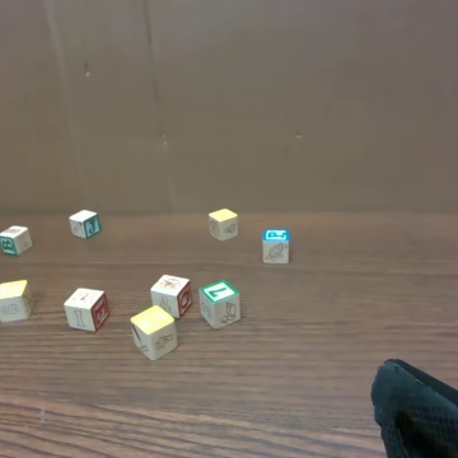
**From which side should air be blown at the wooden cube located at (x=153, y=322) to move it toward the photo's middle, left or right?**
left

**Suppose the blue-faced cube located at (x=275, y=235) is slid to the left in the camera's view while the gripper stays still. Relative to the gripper, is the blue-faced cube located at (x=275, y=235) moving away from it or toward it?**
toward it

**If the wooden cube located at (x=153, y=322) were nudged slightly to the right from the camera's view, would the wooden cube located at (x=153, y=322) and the blue-faced cube located at (x=275, y=235) end up further apart or closer together?**
closer together

